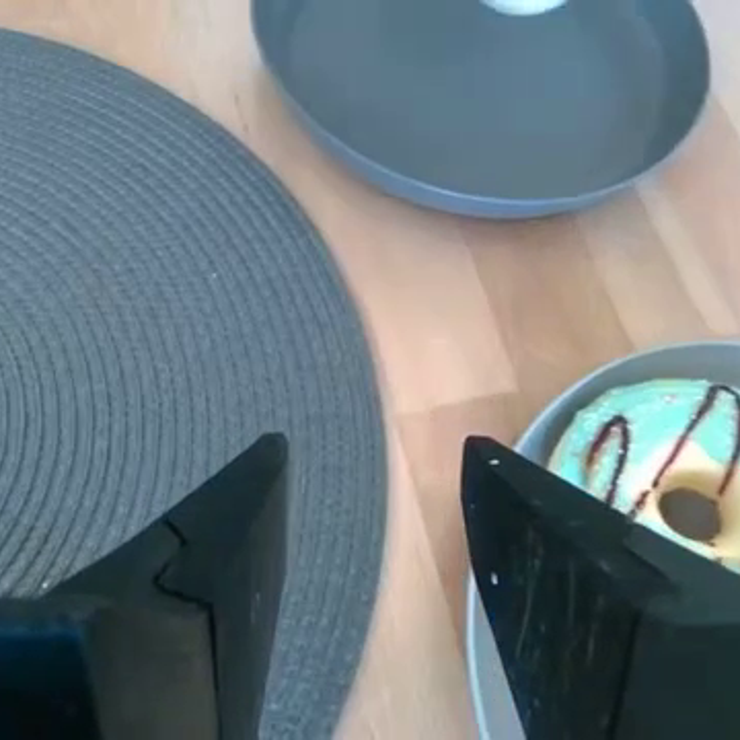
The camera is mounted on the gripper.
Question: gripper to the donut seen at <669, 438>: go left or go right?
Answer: Right.

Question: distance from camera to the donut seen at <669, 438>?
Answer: 191 millimetres.

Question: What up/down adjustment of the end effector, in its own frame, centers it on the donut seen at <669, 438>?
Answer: 30 millimetres down.

